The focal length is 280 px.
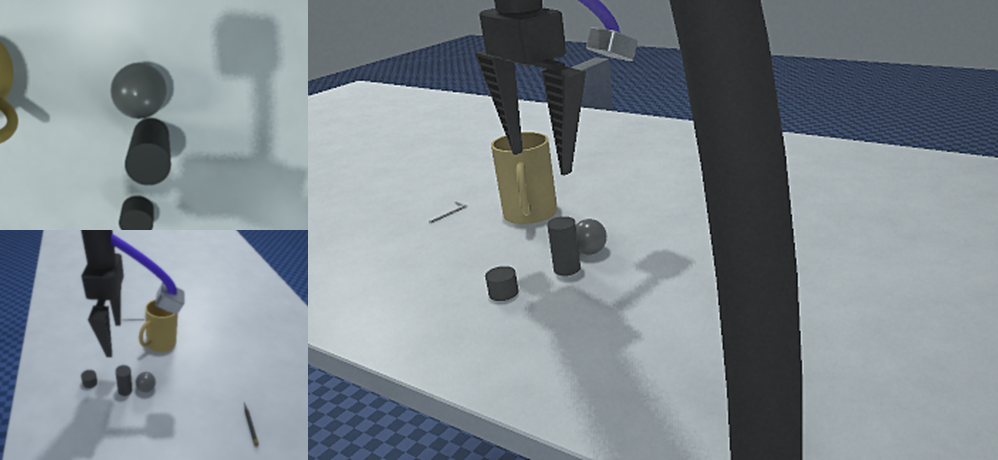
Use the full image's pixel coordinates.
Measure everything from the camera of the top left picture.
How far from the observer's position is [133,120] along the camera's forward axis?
0.239m

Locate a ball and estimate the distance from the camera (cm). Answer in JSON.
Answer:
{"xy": [138, 90], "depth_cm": 18.8}

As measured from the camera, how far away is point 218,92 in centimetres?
23.0

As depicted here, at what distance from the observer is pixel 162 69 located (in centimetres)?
22.6

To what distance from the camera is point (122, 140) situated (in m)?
0.244

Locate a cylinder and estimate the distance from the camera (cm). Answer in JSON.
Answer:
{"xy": [148, 152], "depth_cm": 18.1}

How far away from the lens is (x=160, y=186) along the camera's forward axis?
25.5 cm

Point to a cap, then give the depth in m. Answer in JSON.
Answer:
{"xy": [136, 217], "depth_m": 0.237}

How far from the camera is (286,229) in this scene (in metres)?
0.267
